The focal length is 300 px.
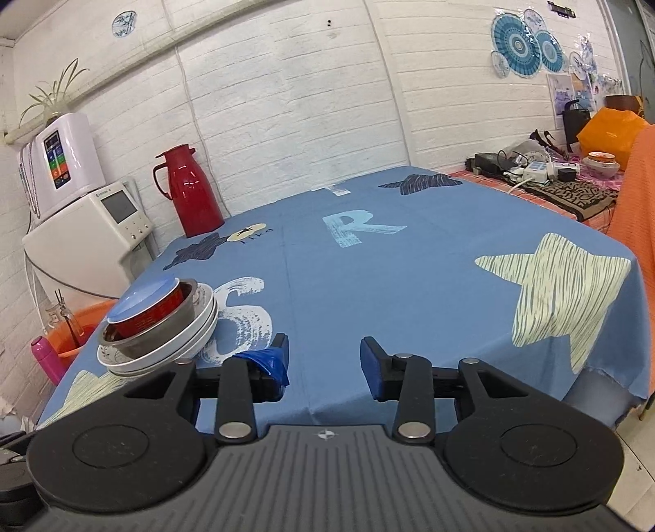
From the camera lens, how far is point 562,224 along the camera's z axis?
0.367 meters

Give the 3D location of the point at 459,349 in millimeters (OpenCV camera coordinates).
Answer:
(114, 71, 239)

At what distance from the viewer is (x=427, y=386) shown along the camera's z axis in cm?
7.5

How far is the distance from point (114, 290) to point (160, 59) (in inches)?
31.42

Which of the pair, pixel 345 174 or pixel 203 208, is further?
pixel 345 174

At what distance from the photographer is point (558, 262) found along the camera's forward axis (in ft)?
0.965

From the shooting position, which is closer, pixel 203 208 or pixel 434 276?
pixel 434 276

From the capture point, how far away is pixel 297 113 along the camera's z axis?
92.1 centimetres

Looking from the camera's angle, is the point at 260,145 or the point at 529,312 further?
the point at 260,145

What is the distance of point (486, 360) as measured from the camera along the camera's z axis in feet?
0.754

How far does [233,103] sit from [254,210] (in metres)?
0.377

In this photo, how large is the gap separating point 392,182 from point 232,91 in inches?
23.72

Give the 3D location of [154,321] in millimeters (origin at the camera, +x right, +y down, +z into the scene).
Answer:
(-190, 59, 293)

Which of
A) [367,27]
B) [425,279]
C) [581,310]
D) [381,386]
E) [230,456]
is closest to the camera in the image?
[230,456]

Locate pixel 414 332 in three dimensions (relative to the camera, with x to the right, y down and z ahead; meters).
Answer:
(0.082, 0.062, 0.277)

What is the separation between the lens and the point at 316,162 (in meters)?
0.996

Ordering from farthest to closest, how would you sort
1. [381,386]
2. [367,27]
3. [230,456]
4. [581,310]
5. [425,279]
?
[367,27] > [425,279] > [581,310] > [381,386] > [230,456]

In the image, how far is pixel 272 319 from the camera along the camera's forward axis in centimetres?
36.2

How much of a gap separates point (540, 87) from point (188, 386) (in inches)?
63.22

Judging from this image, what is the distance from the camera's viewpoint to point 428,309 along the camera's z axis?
0.985ft

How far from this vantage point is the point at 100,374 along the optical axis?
0.329 metres

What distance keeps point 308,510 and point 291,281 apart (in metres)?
0.407

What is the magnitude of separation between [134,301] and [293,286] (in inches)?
8.54
